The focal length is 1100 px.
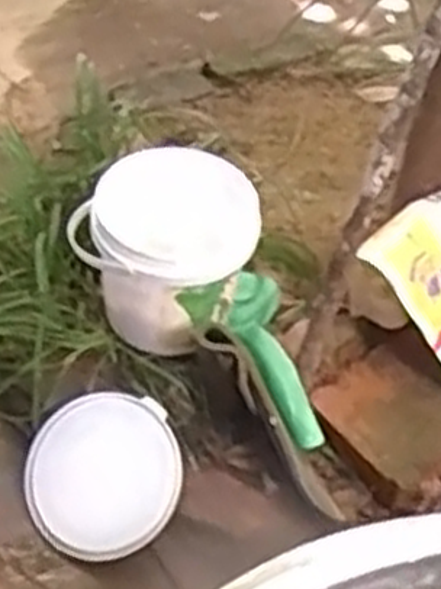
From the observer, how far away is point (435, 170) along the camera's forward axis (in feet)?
3.043

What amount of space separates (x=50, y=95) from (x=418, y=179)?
51.5 centimetres

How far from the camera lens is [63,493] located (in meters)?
0.840

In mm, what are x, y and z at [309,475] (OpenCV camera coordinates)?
(67, 136, 845)

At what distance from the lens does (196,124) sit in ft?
3.604

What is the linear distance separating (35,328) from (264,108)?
15.65 inches

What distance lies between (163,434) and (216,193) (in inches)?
7.41

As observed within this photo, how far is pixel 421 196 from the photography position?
0.931m

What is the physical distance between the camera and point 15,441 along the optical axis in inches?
35.21

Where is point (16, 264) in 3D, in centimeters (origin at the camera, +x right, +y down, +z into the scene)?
(-16.6, -2.4, 88.5)

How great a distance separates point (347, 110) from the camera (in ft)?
3.837

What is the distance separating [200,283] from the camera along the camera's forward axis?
821mm

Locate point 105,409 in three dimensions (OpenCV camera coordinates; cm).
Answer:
(-9.0, 8.9, 85.4)

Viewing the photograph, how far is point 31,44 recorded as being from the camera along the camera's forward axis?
134.6cm

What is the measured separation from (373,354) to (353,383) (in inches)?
1.34

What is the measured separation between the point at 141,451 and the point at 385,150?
0.950 feet

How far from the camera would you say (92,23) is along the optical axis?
1365 millimetres

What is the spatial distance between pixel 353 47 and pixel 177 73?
0.197 m

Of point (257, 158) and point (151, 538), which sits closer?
point (151, 538)
